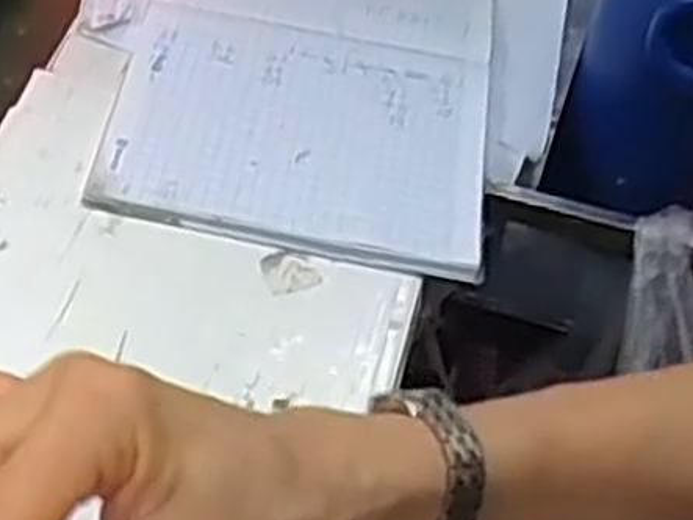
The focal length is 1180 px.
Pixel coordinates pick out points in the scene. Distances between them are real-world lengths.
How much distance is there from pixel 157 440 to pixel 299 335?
284mm

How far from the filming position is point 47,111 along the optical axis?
0.63 m

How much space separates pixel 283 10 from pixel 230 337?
23.2cm

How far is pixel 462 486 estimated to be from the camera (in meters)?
0.36

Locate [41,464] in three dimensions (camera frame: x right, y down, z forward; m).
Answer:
(-0.074, 0.049, 0.282)

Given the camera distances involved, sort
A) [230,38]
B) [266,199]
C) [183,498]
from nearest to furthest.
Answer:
1. [183,498]
2. [266,199]
3. [230,38]

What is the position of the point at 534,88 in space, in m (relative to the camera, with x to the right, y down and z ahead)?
(0.121, -0.112, 0.785)

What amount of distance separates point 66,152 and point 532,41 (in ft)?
1.08

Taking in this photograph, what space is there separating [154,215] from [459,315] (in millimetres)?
232

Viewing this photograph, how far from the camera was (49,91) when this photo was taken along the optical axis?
63.9 cm

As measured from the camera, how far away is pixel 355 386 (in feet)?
1.86

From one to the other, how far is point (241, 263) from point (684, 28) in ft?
0.84

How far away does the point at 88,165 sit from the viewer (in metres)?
0.61

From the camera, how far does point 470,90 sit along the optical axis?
2.254 ft

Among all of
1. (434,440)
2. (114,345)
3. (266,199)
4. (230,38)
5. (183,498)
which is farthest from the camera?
(230,38)

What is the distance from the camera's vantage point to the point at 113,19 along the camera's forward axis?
67.5cm

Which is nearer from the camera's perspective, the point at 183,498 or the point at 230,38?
the point at 183,498

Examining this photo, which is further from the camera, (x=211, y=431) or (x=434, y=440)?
(x=434, y=440)

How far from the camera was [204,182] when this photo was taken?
613mm

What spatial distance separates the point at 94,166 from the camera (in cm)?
60.5

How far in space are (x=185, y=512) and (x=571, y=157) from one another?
491 mm

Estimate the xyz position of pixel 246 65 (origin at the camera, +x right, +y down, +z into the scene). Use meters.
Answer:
(-0.058, -0.112, 0.670)

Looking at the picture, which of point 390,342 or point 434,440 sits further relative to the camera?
point 390,342
